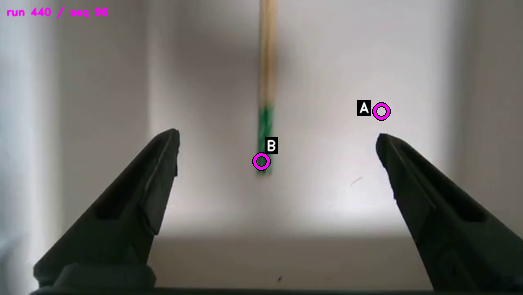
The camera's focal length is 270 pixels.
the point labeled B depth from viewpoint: 0.293 m
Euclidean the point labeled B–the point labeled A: 0.140 m
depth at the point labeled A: 0.288 m
